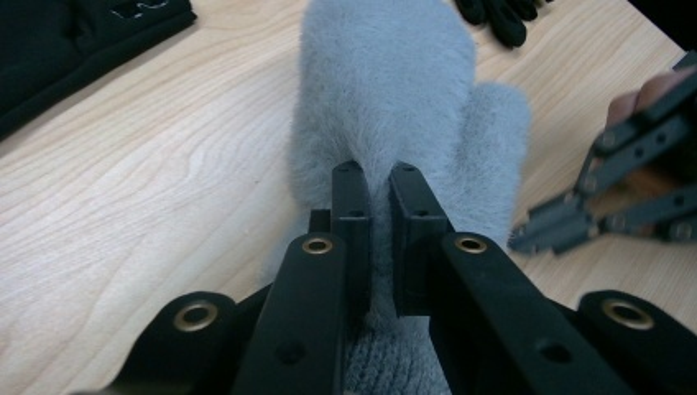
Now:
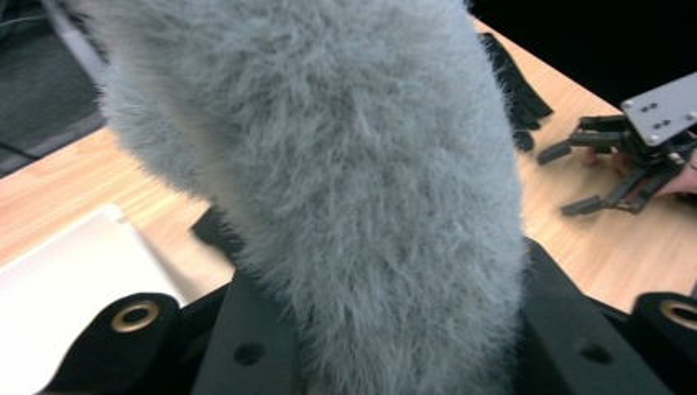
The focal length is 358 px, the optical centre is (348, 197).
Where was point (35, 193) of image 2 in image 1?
out of view
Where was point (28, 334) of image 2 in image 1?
out of view
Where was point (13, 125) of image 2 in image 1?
out of view
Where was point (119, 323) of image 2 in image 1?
on the gripper
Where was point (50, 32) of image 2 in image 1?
out of view
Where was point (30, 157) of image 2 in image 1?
out of view
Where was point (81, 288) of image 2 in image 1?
out of view
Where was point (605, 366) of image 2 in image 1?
on the gripper
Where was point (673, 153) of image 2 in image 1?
out of view
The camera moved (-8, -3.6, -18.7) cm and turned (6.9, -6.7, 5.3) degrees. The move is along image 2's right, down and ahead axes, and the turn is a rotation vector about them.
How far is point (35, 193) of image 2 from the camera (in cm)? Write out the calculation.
Match in image 1: out of view, so can't triangulate
Depth ≈ 38.1 cm
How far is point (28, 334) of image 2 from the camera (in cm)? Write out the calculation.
Match in image 1: out of view, so can't triangulate
Depth ≈ 25.8 cm
